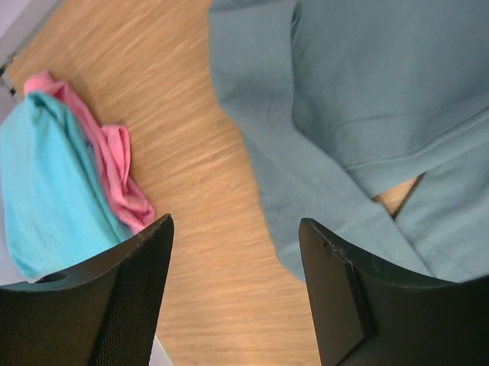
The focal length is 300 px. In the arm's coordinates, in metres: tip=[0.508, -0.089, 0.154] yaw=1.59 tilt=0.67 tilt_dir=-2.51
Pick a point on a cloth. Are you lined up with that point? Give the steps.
Cloth: pixel (131, 207)
Going straight down, the gripper lands at: (291, 169)
Offset right in the image ≈ -0.186 m
Offset up in the image ≈ -0.073 m
Image right, in the arm's axes = (cos(yaw), sin(yaw)) = (cos(1.59), sin(1.59)) = (-0.019, 1.000)
Image up, in the arm's axes = (-sin(yaw), cos(yaw)) = (-1.000, -0.019)
Move = offset right × image right + offset up × image up = -0.186 × (-0.019, 1.000) + (-0.073) × (-1.000, -0.019) = (0.077, -0.185) m
New position = tip + move = (0.508, -0.089) + (0.077, -0.185) = (0.585, -0.274) m
Length of the move = √(0.077² + (-0.185)²) = 0.200 m
Lined up (within 0.02 m)? 0.200 ≥ 0.02, so no
